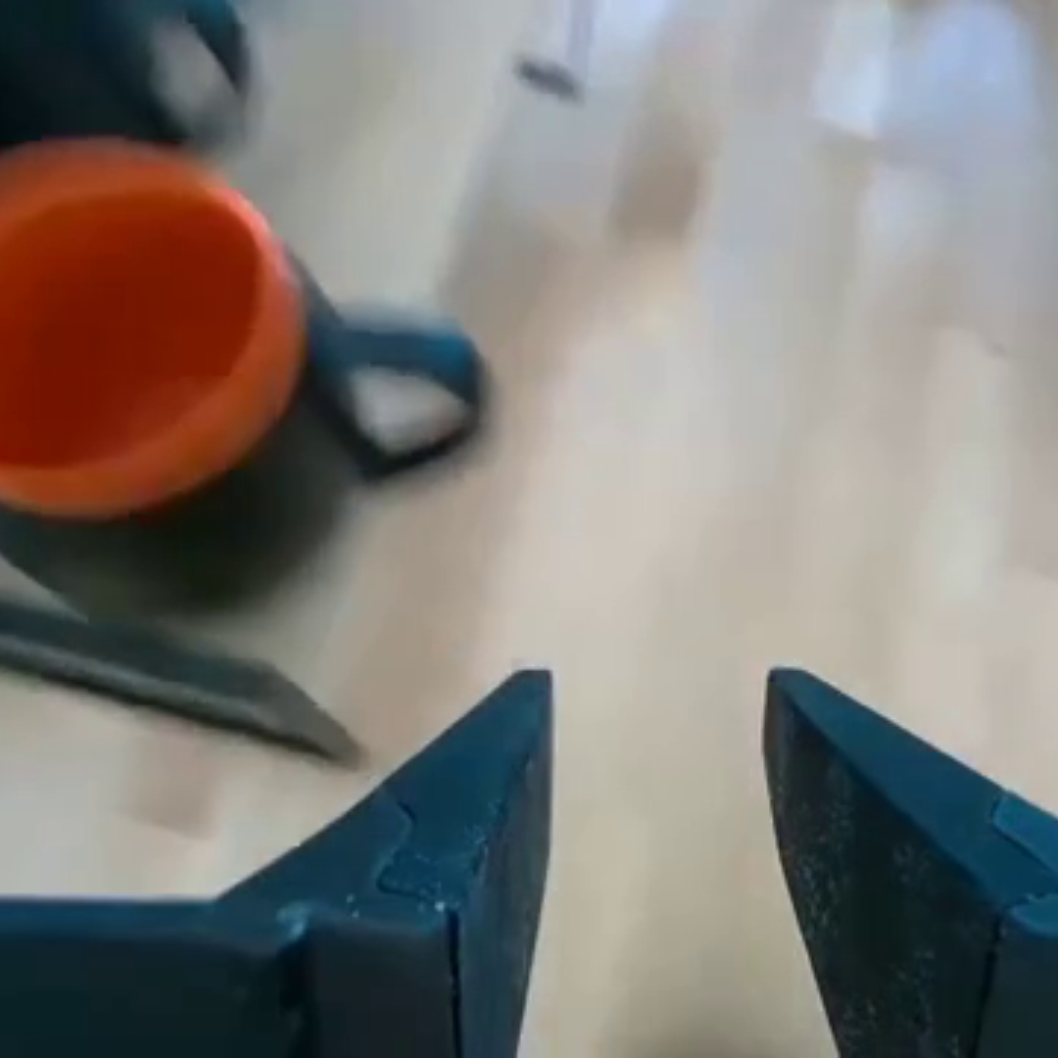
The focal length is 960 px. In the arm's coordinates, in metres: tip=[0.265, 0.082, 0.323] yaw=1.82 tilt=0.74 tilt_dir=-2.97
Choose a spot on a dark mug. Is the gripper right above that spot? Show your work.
Dark mug: at (110, 357)
Going straight down, the gripper lands at: (536, 871)
Gap right in the image ≈ -0.117 m
Gap up in the image ≈ 0.107 m
Image right, in the arm's axes = (cos(yaw), sin(yaw)) = (cos(1.82), sin(1.82)) = (-0.247, 0.969)
Image up, in the arm's axes = (-sin(yaw), cos(yaw)) = (-0.969, -0.247)
Move = gap right × image right + gap up × image up = -0.117 × (-0.247, 0.969) + 0.107 × (-0.969, -0.247) = (-0.075, -0.140) m
New position = tip + move = (0.265, 0.082) + (-0.075, -0.140) = (0.190, -0.058) m
Length of the move = √((-0.075)² + (-0.140)²) = 0.159 m
Lined up (within 0.02 m)? 0.159 ≥ 0.02, so no
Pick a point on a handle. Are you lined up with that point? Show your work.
Handle: at (371, 348)
Going straight down, the gripper lands at: (536, 871)
Gap right in the image ≈ -0.051 m
Gap up in the image ≈ 0.110 m
Image right, in the arm's axes = (cos(yaw), sin(yaw)) = (cos(1.82), sin(1.82)) = (-0.247, 0.969)
Image up, in the arm's axes = (-sin(yaw), cos(yaw)) = (-0.969, -0.247)
Move = gap right × image right + gap up × image up = -0.051 × (-0.247, 0.969) + 0.110 × (-0.969, -0.247) = (-0.094, -0.077) m
New position = tip + move = (0.265, 0.082) + (-0.094, -0.077) = (0.171, 0.005) m
Length of the move = √((-0.094)² + (-0.077)²) = 0.122 m
Lined up (within 0.02 m)? 0.122 ≥ 0.02, so no
